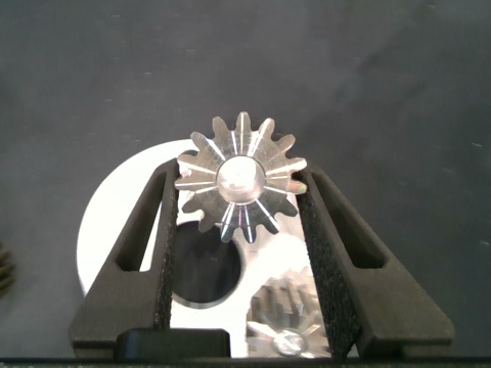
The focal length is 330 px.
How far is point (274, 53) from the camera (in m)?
0.173
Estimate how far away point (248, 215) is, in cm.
10.6
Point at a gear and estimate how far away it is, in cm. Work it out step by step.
Pixel: (239, 183)
Edge pixels: (239, 227), (243, 112)
Size in pixels = √((243 − 239)² + (227 − 112)²) = 115 px
Actual size ≈ 3.7 cm
Distance = focal length × actual size ÷ size in pixels = 330 × 3.7 ÷ 115 = 10.6 cm
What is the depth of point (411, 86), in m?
0.167
